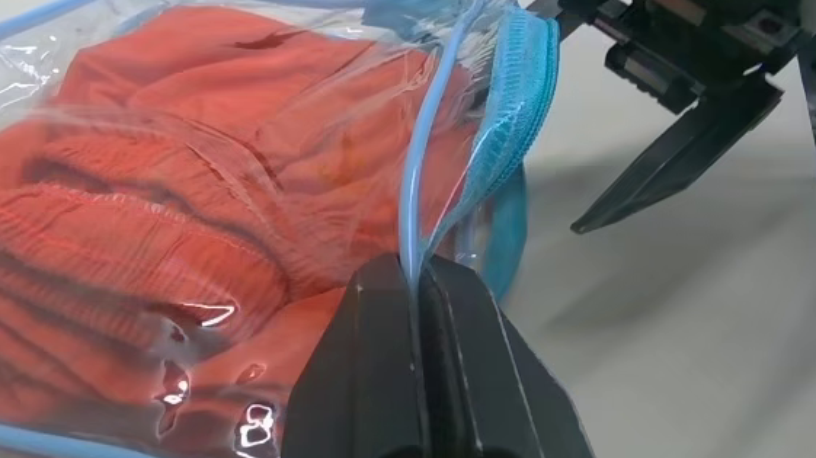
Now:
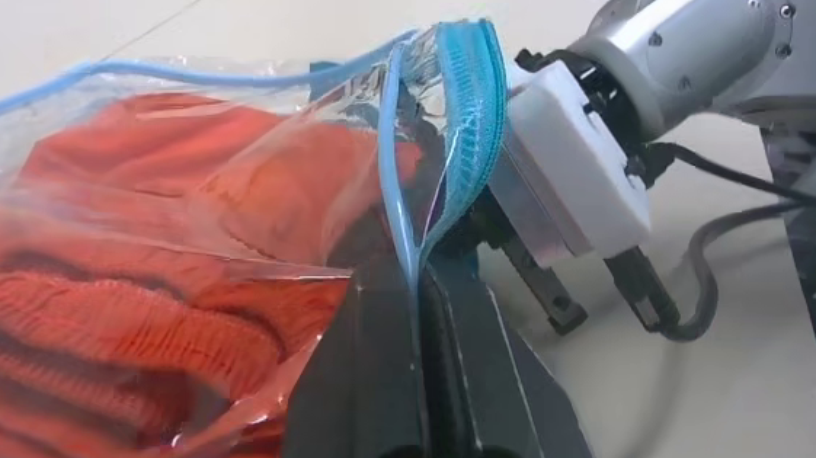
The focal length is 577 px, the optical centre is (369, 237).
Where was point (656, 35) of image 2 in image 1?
moved
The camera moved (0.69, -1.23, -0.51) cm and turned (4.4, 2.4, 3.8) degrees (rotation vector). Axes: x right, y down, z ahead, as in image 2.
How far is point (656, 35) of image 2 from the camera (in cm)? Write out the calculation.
Match in image 1: it moved, so can't triangulate
Estimated depth ≈ 20.6 cm
